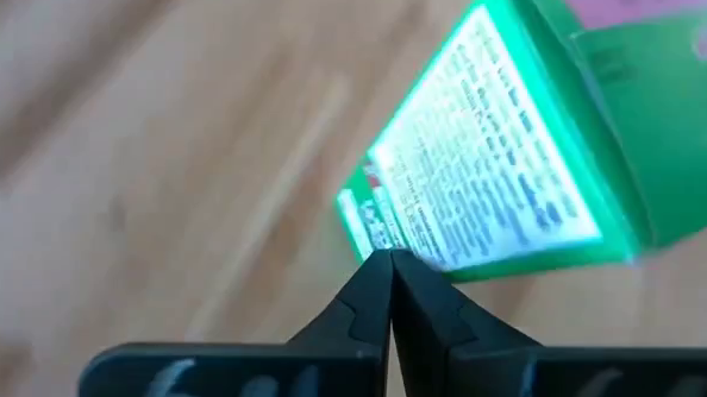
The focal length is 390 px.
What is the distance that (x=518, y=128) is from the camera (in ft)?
0.22

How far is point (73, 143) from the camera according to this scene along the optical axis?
14.9 cm

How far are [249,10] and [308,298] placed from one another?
135 mm

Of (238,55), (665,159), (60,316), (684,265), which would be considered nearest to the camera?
(665,159)

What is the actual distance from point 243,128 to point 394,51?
87 mm

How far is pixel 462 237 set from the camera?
0.290 feet

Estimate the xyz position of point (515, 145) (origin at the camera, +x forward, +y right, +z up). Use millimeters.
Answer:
(69, 29, 10)

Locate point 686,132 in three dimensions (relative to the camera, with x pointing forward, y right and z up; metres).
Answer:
(0.060, 0.053, 0.011)

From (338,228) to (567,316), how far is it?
0.394ft

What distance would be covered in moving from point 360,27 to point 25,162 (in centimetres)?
15.3

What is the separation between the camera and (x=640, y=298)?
19.7 cm

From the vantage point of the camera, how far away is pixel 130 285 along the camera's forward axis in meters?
0.14

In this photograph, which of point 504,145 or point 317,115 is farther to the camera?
point 317,115

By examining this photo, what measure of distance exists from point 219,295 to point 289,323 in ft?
0.10

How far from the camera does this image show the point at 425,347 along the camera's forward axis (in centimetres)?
7.0

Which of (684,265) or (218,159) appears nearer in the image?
(218,159)

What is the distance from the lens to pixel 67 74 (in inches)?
6.07

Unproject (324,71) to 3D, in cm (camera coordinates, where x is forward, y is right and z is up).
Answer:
(18.3, -1.4, 6.0)

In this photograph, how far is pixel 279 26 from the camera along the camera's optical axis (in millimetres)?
183

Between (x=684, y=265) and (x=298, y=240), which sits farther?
(x=684, y=265)

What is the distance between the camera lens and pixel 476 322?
0.212ft

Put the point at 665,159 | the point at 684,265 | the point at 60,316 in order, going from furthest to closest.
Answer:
the point at 684,265 > the point at 60,316 > the point at 665,159

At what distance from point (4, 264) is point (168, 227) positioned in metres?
0.05
